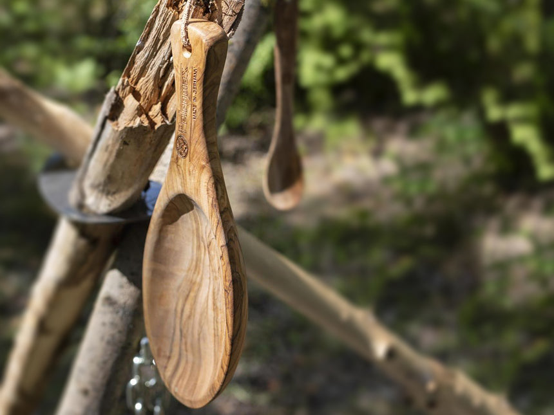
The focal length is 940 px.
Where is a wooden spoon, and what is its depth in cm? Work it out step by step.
Pixel: (194, 239)
Endpoints: (194, 406), (198, 20)
Size in the image = sqrt((198 - 194)^2 + (406 - 20)^2) = 386 px
True size ≈ 17.2 cm
Depth = focal length * true size / size in the image = 940 * 17.2 / 386 = 41.9 cm
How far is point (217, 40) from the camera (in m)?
0.39
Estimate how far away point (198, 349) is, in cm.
43.5
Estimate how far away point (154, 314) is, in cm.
45.5
